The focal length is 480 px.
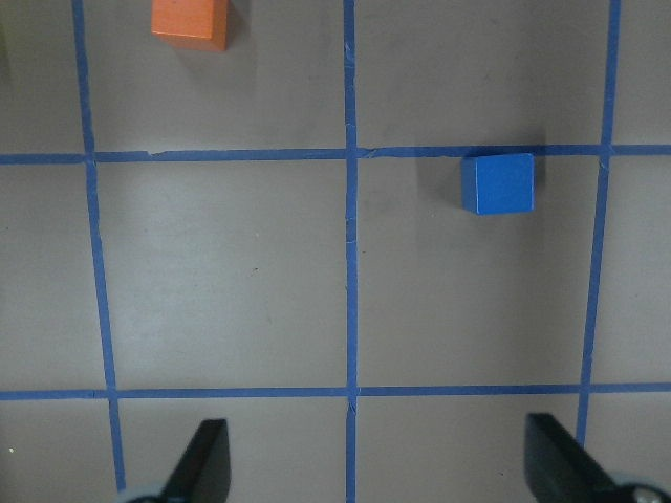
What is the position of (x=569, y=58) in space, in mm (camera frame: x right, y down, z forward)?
(209, -174, 443)

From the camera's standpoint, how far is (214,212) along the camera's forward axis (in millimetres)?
467

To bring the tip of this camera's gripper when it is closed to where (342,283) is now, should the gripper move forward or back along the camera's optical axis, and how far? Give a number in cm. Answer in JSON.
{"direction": "forward", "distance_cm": 32.0}

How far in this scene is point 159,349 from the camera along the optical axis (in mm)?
491

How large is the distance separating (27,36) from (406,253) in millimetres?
403

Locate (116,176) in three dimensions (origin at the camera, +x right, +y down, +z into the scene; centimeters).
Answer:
(-21.4, -6.8, 46.1)

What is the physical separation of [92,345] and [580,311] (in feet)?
1.615

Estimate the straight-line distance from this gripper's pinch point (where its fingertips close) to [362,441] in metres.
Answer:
0.378

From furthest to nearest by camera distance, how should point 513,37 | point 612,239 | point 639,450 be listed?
point 639,450 → point 612,239 → point 513,37

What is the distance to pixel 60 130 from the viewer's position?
1.486ft

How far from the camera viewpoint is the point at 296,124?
0.453 metres

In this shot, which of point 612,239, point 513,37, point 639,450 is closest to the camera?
point 513,37

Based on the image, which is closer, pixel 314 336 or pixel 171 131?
pixel 171 131

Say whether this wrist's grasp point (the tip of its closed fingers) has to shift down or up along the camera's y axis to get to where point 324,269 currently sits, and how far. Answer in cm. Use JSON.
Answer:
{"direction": "up", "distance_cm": 3.9}

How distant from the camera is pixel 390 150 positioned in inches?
17.99

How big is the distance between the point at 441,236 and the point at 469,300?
0.232 feet

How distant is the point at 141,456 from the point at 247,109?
0.376 meters

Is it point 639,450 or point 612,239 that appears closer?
point 612,239

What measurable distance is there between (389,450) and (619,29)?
464 millimetres

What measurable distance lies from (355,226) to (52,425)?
38.0 cm

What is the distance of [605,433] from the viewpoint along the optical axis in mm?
508

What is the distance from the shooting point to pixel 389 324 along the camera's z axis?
0.487 meters

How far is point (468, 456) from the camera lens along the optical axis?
1.680 feet

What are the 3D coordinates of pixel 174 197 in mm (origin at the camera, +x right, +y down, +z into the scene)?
(-160, -49, 464)

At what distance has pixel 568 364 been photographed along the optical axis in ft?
1.621

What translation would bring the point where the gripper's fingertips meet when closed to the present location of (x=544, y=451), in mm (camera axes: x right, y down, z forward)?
(44, -5, -28)

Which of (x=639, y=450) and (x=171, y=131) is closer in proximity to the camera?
(x=171, y=131)
